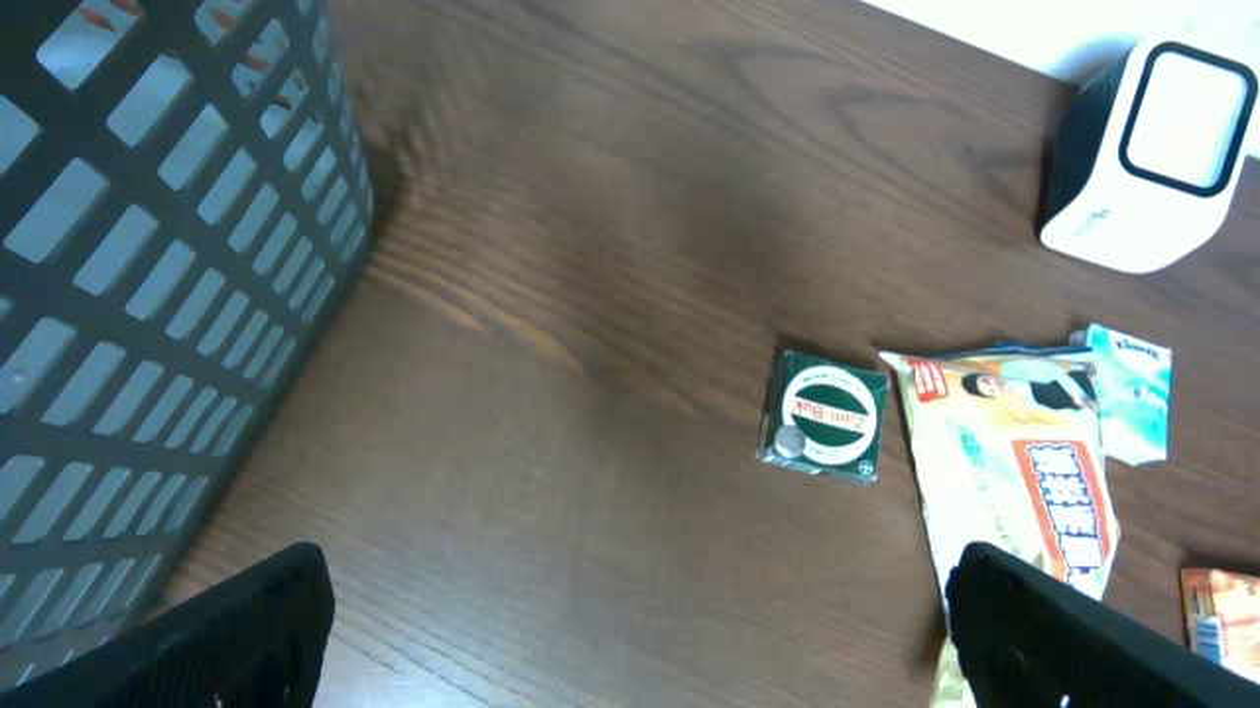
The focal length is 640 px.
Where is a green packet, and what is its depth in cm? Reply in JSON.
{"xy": [823, 396], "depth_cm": 35.9}
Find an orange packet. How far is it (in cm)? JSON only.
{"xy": [1217, 592], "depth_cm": 36.7}
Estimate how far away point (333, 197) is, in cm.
28.4
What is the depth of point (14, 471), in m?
0.171
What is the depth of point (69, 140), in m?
0.144
